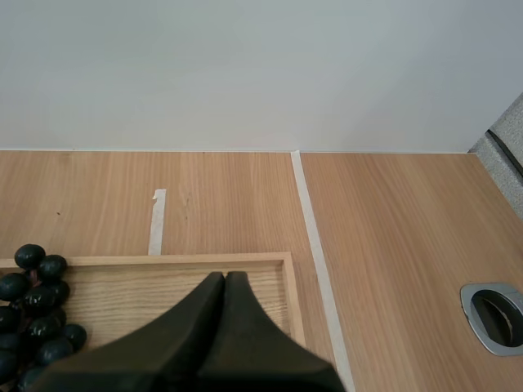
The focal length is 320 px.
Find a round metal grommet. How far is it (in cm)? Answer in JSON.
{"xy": [493, 318], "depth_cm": 31.3}
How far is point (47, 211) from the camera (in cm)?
32.3
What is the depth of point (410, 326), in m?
0.297
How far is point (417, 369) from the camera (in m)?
0.275
